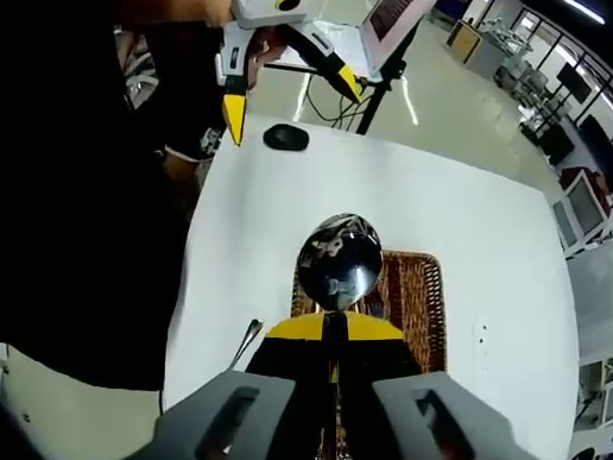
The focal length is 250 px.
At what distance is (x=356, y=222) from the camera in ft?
0.456

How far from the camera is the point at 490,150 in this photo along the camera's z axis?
218.1 centimetres

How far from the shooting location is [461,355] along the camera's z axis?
0.385 meters

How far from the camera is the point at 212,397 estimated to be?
5.5cm

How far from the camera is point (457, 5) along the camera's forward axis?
3.496 meters

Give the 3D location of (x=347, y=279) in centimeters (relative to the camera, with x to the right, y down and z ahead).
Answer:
(2.0, 2.5, 12.3)

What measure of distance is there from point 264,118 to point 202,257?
14.24 inches

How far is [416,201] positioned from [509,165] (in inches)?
107.72

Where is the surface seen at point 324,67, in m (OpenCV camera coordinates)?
(0.018, -0.187, 0.245)

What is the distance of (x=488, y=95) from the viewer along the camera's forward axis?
9.832 ft

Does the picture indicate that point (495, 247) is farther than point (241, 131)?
Yes

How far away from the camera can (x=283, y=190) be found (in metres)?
0.482

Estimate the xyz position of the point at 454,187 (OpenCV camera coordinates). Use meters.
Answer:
(0.392, -0.107, 0.576)

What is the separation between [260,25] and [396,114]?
2275mm

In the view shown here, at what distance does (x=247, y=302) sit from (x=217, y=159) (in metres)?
0.293

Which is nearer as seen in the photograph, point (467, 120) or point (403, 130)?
point (403, 130)

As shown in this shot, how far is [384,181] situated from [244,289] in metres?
0.375

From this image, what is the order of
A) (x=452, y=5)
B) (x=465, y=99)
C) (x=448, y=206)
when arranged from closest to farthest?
(x=448, y=206) < (x=465, y=99) < (x=452, y=5)

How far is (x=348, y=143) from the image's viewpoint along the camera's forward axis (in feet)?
1.870

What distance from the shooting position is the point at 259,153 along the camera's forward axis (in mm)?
511

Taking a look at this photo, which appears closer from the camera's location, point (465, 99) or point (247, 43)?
point (247, 43)

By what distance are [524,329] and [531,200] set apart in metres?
0.519

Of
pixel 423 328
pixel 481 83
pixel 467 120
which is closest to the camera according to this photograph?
pixel 423 328
